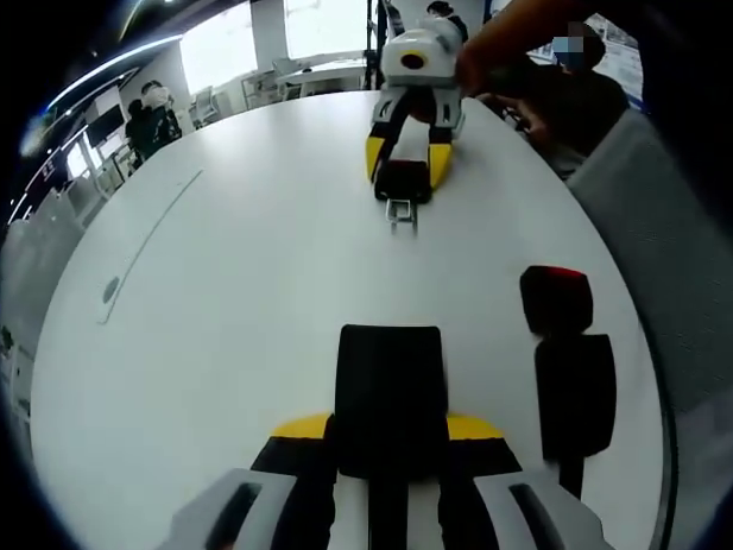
What is the Euclidean distance between pixel x=258, y=393 and pixel x=507, y=364? Answer in mm. Digits only.
=> 154
What is the Euclidean distance between pixel x=528, y=400 and pixel x=339, y=501? Answer in mm. Digits only.
=> 123
What is the Euclidean distance between pixel x=220, y=276 and pixel x=219, y=130? Answer in mm. Digits only.
=> 564
How far is pixel x=339, y=501 from me, looking through this camera? Answer in mm. Digits only.
=> 91
Depth reading at pixel x=219, y=130? Answer in mm. Digits only.
=> 498
does pixel x=507, y=364 exceed 200mm in distance from the camera
Reply YES or NO.
=> NO
Which sits further from the lens, pixel x=528, y=400 or pixel x=221, y=285?
=> pixel x=221, y=285
What's the range from the camera to pixel x=220, y=276? Answer in mm. Digits only.
=> 185
